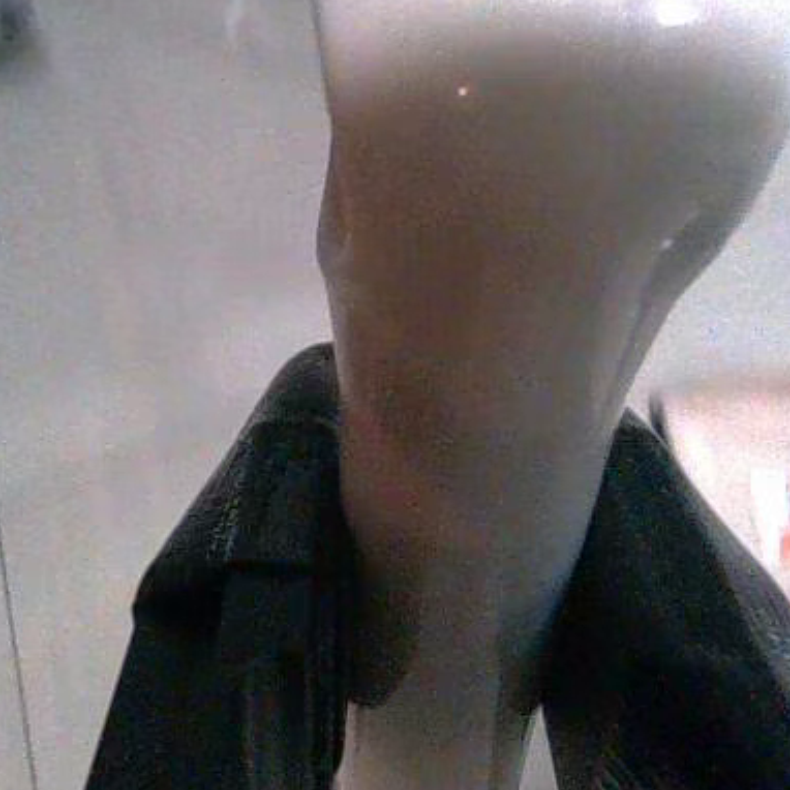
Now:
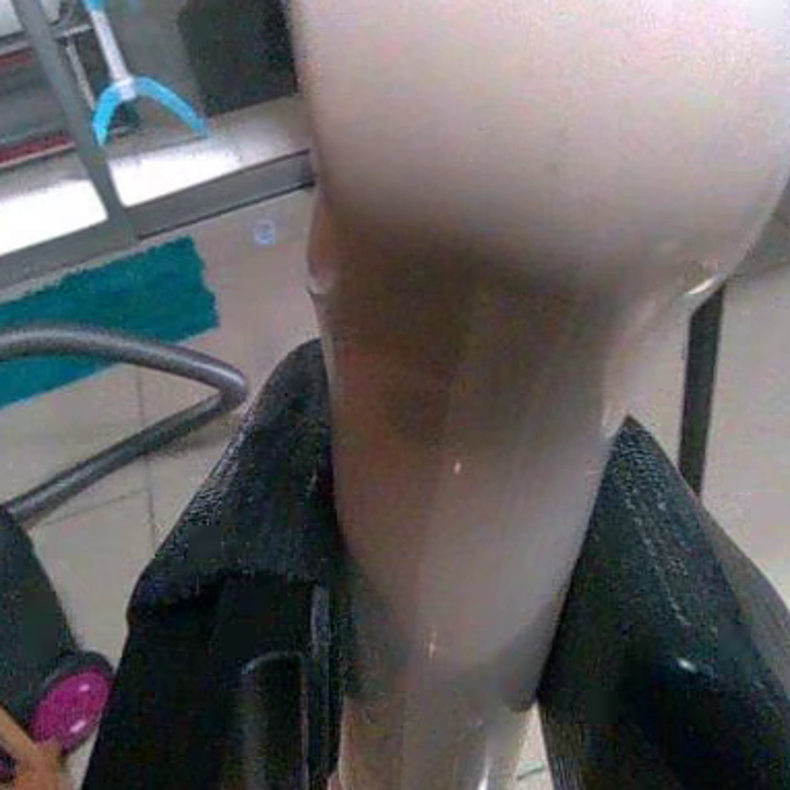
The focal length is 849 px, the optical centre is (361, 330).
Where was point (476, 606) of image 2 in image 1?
moved
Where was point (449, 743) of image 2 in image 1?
on the gripper
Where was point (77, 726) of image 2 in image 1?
out of view
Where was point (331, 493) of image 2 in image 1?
on the gripper
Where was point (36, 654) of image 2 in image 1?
out of view
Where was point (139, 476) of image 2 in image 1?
out of view
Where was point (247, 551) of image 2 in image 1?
on the gripper
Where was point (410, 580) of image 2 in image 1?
on the gripper
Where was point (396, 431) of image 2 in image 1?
on the gripper
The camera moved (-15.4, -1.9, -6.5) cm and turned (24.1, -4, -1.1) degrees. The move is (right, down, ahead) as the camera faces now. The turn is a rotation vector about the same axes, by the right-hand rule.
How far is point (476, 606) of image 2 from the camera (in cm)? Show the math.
In image 1: it moved, so can't triangulate
Estimated depth ≈ 6.3 cm
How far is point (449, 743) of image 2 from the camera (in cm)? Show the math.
In image 1: it moves with the camera, so can't triangulate
Estimated depth ≈ 7.8 cm
